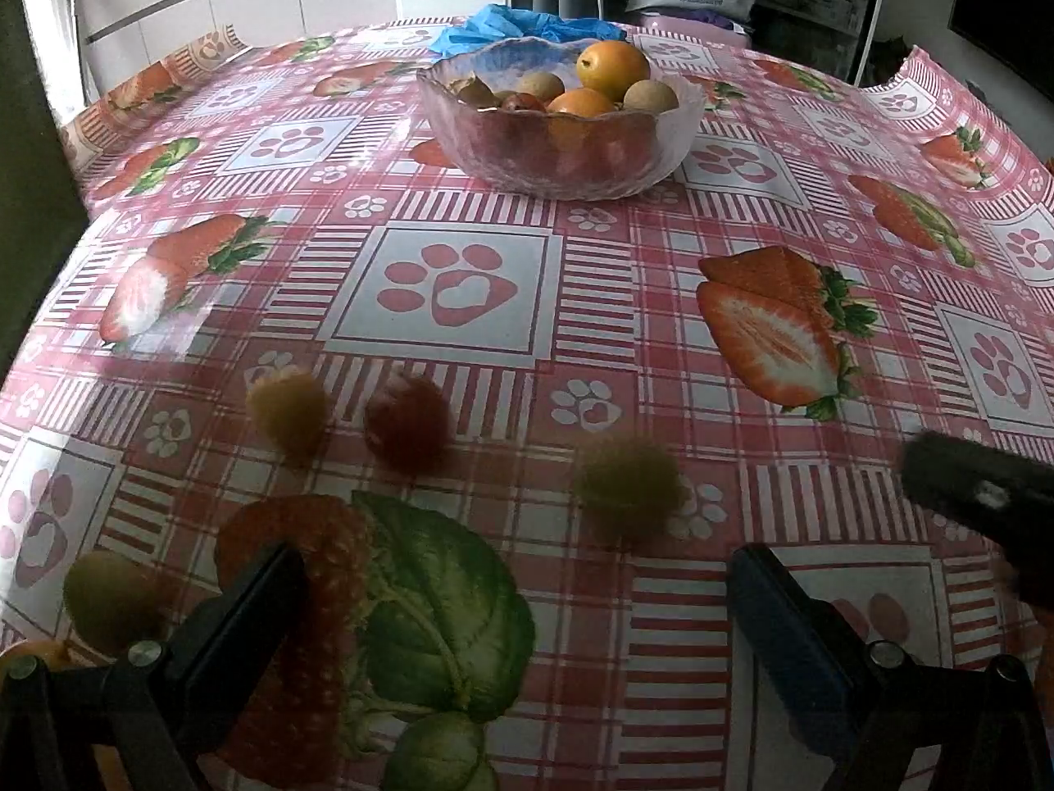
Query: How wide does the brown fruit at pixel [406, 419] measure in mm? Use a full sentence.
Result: The true width of the brown fruit at pixel [406, 419] is 23mm.
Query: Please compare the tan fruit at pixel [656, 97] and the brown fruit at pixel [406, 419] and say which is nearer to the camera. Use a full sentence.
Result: Between the tan fruit at pixel [656, 97] and the brown fruit at pixel [406, 419], the one that comes first in depth is the brown fruit.
